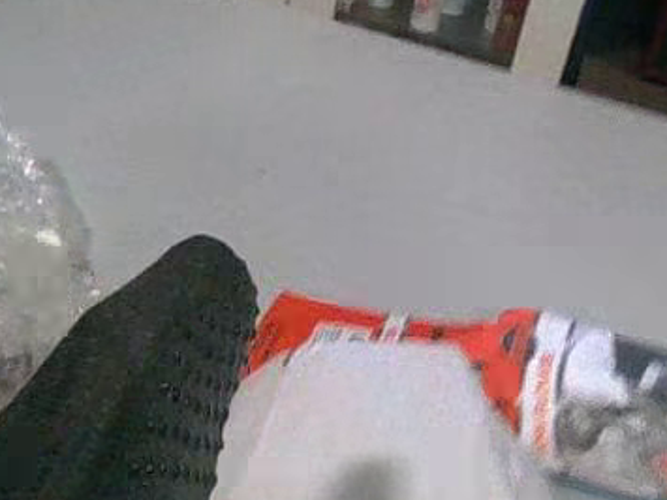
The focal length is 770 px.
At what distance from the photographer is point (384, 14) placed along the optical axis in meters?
0.988

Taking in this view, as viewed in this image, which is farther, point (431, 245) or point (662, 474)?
point (431, 245)

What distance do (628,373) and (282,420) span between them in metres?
0.130

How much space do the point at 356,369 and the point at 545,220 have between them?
0.620ft

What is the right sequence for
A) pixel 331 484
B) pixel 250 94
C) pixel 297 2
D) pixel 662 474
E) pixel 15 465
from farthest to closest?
pixel 297 2 → pixel 250 94 → pixel 662 474 → pixel 331 484 → pixel 15 465

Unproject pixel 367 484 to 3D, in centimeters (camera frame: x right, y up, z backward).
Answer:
(0.7, -4.6, -15.1)

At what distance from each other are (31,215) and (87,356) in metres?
0.205

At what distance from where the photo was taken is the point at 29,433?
6.6cm

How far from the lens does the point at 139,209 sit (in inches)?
11.84

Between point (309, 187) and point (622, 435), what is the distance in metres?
0.169

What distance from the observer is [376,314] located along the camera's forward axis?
0.264 meters

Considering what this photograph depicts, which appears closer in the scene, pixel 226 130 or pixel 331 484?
pixel 331 484

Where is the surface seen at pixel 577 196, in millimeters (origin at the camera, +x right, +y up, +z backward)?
(122, 27, -369)

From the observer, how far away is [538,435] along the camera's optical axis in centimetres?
22.6

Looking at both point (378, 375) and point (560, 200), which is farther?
point (560, 200)

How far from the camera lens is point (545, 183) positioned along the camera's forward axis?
376mm

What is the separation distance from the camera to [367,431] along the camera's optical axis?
0.165 metres

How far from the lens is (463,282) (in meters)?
0.291

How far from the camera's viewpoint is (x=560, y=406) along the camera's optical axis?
0.237 metres

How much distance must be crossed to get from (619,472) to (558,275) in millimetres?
107

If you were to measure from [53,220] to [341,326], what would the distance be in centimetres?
10.3

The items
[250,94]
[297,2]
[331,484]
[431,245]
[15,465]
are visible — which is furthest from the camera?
[297,2]

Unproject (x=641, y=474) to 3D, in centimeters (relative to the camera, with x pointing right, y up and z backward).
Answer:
(8.9, -6.6, -21.5)
